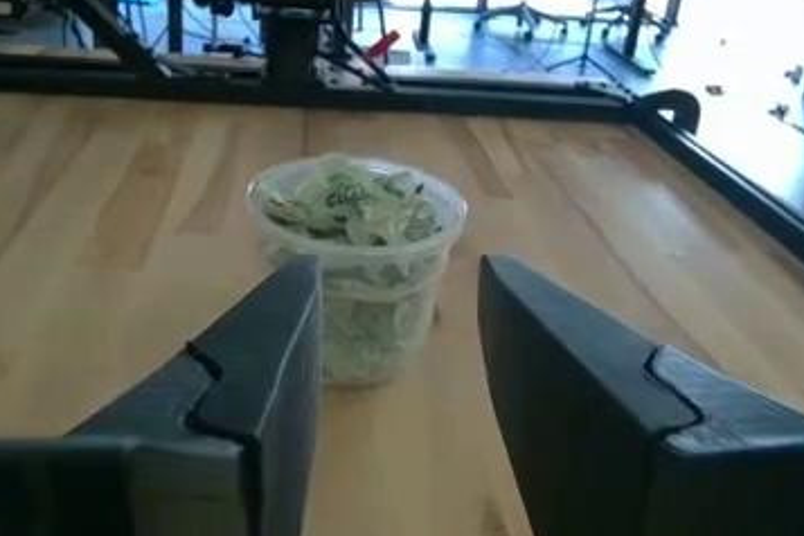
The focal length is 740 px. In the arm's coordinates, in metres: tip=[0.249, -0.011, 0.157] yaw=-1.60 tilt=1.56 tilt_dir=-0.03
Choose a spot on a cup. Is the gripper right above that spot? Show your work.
Cup: pixel (356, 264)
Spot straight below the gripper: below the image
Gap right in the image ≈ -0.004 m
Gap up in the image ≈ 0.178 m
Image right, in the arm's axes = (cos(yaw), sin(yaw)) = (cos(-1.60), sin(-1.60)) = (-0.029, -1.000)
Image up, in the arm's axes = (-sin(yaw), cos(yaw)) = (1.000, -0.029)
Move = gap right * image right + gap up * image up = -0.004 * (-0.029, -1.000) + 0.178 * (1.000, -0.029) = (0.178, -0.001) m
Goal = tip + move = (0.249, -0.011) + (0.178, -0.001) = (0.427, -0.012) m
Length of the move = sqrt(0.178^2 + (-0.001)^2) = 0.178 m
Lined up (within 0.02 m)? 0.178 >= 0.02, so no
